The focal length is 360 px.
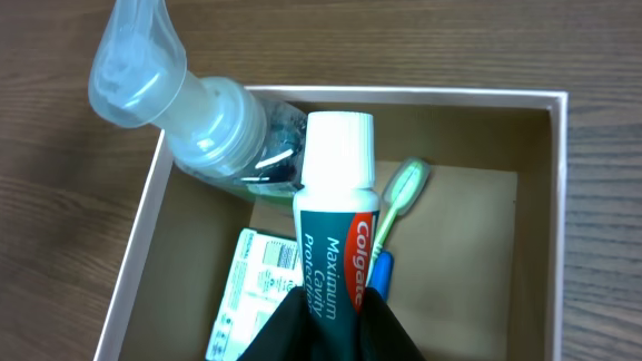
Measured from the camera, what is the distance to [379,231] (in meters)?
0.236

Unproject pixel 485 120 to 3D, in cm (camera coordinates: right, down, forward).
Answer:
(7.5, -2.7, 16.2)

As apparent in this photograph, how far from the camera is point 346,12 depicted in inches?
11.84

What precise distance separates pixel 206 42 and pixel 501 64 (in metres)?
0.261

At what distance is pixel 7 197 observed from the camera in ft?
1.248

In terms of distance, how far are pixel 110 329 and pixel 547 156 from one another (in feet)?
0.673

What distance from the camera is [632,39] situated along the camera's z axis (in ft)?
0.726

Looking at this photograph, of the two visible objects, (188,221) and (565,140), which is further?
(188,221)

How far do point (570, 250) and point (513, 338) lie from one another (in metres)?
0.063

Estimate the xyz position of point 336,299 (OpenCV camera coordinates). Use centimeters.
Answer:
(0.3, 2.6, 8.0)

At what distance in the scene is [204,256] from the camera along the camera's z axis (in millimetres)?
229

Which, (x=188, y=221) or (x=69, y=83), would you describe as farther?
(x=69, y=83)

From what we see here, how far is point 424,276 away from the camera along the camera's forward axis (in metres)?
0.225

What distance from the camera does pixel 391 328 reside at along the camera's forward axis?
7.0cm

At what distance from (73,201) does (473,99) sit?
0.362 meters

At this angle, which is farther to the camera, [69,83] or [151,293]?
[69,83]

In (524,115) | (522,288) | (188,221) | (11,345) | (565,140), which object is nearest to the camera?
(565,140)

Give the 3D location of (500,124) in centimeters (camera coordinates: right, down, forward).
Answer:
(8.2, -2.6, 16.3)

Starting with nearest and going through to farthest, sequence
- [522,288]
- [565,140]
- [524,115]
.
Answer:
1. [565,140]
2. [524,115]
3. [522,288]

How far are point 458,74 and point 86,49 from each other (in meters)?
0.400

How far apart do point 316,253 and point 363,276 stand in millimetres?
12

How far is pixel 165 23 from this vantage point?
0.399 feet

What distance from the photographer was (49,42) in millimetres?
435
